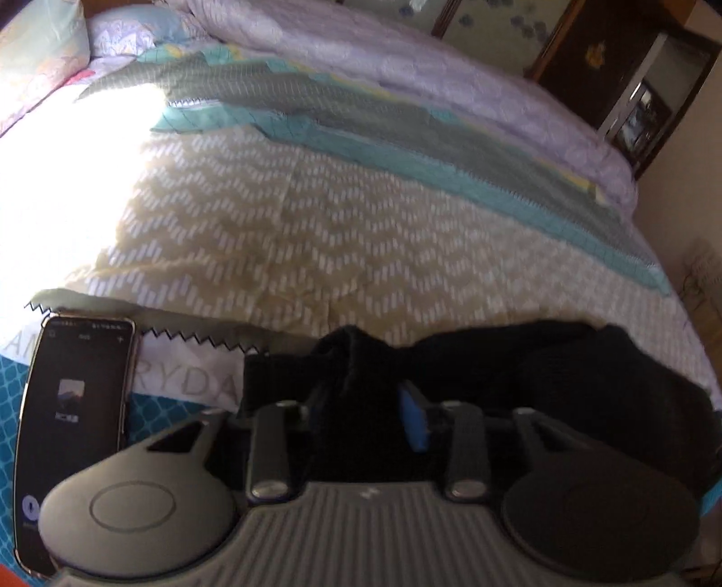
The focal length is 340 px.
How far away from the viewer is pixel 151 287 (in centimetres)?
19.6

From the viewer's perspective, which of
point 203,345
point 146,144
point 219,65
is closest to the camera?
point 203,345

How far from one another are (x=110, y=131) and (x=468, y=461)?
0.474 m

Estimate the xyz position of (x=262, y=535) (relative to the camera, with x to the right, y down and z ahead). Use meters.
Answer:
(-0.019, 0.039, 0.047)

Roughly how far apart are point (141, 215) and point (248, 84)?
35.2 cm

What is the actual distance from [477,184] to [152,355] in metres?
0.492

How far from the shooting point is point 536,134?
870 millimetres

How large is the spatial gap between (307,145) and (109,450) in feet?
1.252

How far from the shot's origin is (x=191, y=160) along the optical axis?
0.289 meters

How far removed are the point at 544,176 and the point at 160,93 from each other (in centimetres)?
77.1

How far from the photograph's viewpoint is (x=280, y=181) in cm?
31.2

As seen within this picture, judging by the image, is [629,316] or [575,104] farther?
[575,104]

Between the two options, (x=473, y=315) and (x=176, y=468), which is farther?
(x=473, y=315)

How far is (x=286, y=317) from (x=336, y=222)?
0.124 m

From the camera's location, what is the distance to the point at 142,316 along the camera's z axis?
18.1 centimetres

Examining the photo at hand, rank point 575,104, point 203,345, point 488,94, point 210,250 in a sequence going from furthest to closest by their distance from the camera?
point 575,104 > point 488,94 > point 210,250 > point 203,345

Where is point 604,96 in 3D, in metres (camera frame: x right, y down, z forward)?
(1.906, -1.742, 1.799)

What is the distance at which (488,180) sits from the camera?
0.515m

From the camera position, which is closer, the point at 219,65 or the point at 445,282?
the point at 445,282

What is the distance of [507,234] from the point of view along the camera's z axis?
1.386 ft

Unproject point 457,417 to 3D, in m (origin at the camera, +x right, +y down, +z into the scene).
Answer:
(0.024, 0.029, 0.088)

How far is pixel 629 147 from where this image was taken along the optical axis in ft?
8.639

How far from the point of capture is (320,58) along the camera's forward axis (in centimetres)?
68.9
